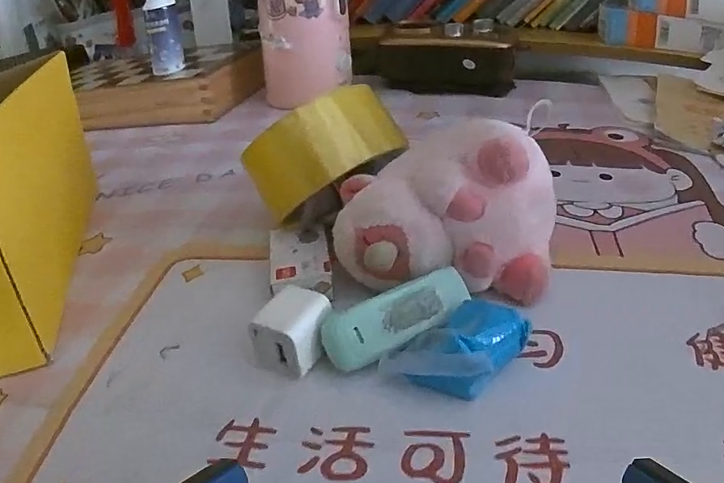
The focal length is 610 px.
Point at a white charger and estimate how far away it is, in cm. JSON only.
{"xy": [290, 332], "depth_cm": 23.4}
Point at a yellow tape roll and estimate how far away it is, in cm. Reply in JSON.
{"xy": [324, 152], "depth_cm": 28.8}
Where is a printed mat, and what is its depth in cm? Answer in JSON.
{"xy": [616, 431], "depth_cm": 22.2}
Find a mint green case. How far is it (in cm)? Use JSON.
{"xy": [397, 319], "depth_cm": 25.1}
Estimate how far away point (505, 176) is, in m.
0.255
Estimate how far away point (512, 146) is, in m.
0.252
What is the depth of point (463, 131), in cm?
26.8
